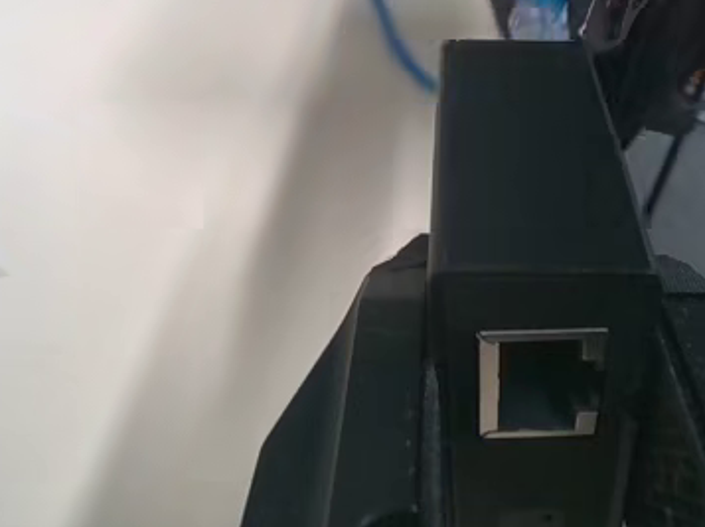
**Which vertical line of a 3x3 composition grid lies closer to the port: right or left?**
right

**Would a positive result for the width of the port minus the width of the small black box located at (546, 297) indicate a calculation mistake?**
yes

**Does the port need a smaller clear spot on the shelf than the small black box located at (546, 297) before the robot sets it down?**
yes

